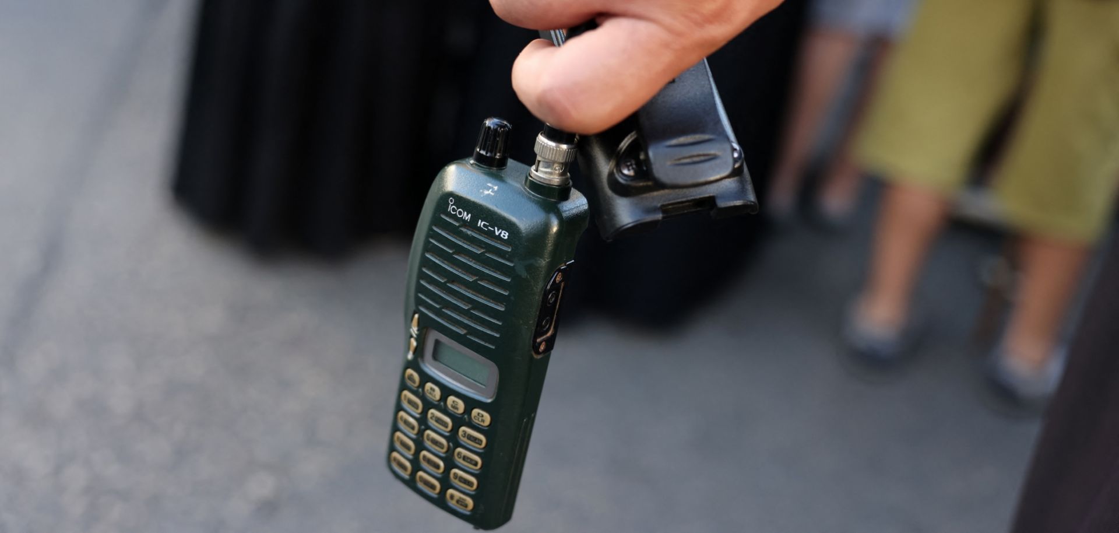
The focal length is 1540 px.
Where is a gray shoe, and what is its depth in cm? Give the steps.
Pixel: (878, 340)
Opposite edges: (843, 327), (912, 353)
Size in pixels = sqrt((912 - 843)^2 + (353 - 327)^2) = 74 px
Actual size: about 15.0 cm
Depth = focal length * actual size / size in pixels = 1540 * 15.0 / 74 = 312.2 cm
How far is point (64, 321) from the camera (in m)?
2.68
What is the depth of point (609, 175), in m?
1.44
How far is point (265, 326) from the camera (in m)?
2.80
